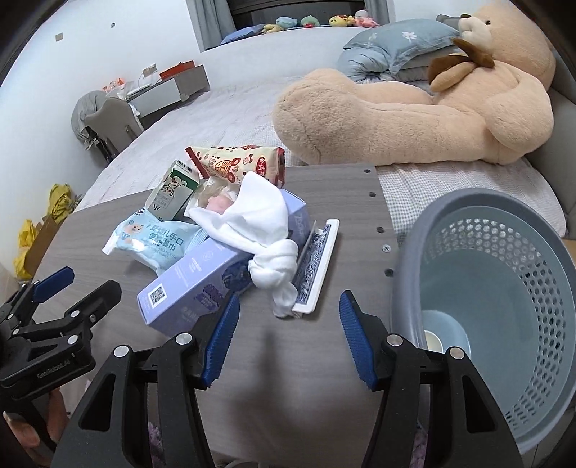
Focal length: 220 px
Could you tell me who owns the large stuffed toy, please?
Sorry, the photo can't show that.
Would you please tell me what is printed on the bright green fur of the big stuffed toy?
The big stuffed toy's fur is actually light tan, not bright green.
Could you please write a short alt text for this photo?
Black grippers reach towards a pile of wrappers, boxes and tissue on a table beside a grey basket.
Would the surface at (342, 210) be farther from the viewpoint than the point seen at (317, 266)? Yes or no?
yes
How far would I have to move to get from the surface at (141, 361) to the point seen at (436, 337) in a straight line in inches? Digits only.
13.2
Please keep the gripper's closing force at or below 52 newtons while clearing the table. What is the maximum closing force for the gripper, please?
52 newtons.
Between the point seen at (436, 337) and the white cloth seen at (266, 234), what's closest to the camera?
white cloth
